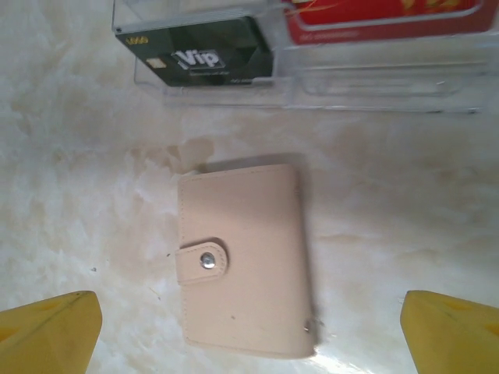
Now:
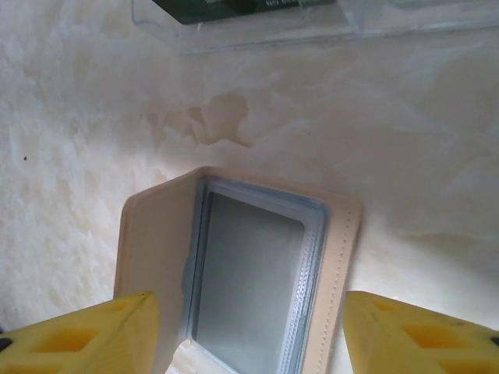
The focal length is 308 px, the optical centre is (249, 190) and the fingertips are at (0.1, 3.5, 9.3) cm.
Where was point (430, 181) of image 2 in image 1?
[333, 200]
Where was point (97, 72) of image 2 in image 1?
[88, 113]
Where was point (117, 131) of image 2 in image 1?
[102, 161]
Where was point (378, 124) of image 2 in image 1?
[302, 163]
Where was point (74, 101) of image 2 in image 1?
[61, 135]
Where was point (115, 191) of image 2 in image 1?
[93, 212]
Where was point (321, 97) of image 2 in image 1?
[266, 143]
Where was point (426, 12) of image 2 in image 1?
[327, 99]
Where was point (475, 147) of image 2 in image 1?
[356, 178]
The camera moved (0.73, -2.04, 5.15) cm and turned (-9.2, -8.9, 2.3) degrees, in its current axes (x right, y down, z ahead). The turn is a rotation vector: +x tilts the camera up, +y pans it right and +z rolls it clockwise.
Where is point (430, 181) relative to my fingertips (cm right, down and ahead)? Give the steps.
In image 1: (333, 200)
Lens distortion: small
With the camera's turn undone = (333, 200) rotated by (9.2, 8.9, -2.3) degrees = (388, 145)
Shift in x = 388 - 430 = -42 px
Pixels from centre = 388 - 249 = 139 px
Depth = (focal length · move right - pixels from centre · move ahead) / shift = (308 · 0.73 - 139 · 5.15) / (-42) = (224.84 - 715.85) / (-42) = -491.01 / (-42) = 11.7 cm
Right of the camera = (x - centre x) · depth / focal length = (430 - 249) · 11.7 / 308 = 6.9 cm
Down from the camera = (y - centre y) · depth / focal length = (181 - 190) · 11.7 / 308 = -0.3 cm
From the fingertips = (right, down, depth) - fingertips = (6.9, -0.3, 11.7) - (0.1, 3.5, 9.3) = (6.8, -3.8, 2.4) cm
Between the fingers? no
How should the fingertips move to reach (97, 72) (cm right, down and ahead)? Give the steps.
In image 1: (88, 113)
Lens distortion: small
With the camera's turn undone = (88, 113) rotated by (9.2, 8.9, -2.3) degrees = (135, 71)
Shift in x = 135 - 97 = 38 px
Pixels from centre = 135 - 249 = -114 px
Depth = (focal length · move right - pixels from centre · move ahead) / shift = (308 · 0.73 - (-114) · 5.15) / 38 = (224.84 - (-587.1)) / 38 = 811.94 / 38 = 21.4 cm
Right of the camera ≈ -10.7 cm
Down from the camera ≈ -8.3 cm
From the fingertips = (right, down, depth) - fingertips = (-10.7, -8.3, 21.4) - (0.1, 3.5, 9.3) = (-10.8, -11.8, 12.1) cm
Between the fingers? no
